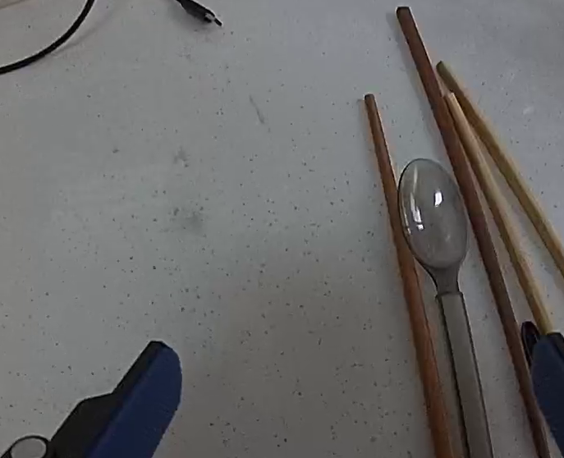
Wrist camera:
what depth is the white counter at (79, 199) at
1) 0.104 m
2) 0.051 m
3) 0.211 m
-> 3
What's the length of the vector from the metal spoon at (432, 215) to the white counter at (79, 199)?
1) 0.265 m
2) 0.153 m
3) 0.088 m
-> 2
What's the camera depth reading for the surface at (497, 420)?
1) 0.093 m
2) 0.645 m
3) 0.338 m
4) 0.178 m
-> 4
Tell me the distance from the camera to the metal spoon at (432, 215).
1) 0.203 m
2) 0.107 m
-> 1
